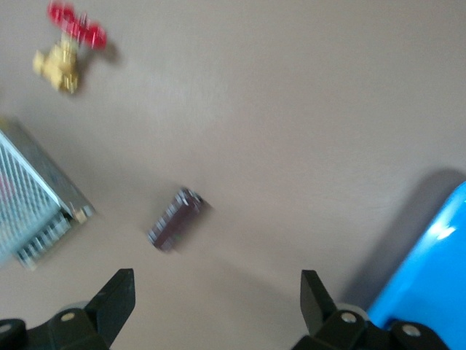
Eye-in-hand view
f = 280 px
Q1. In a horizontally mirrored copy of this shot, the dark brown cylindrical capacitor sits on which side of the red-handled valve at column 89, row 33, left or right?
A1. Left.

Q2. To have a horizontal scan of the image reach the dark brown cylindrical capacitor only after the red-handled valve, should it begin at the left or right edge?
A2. Left.

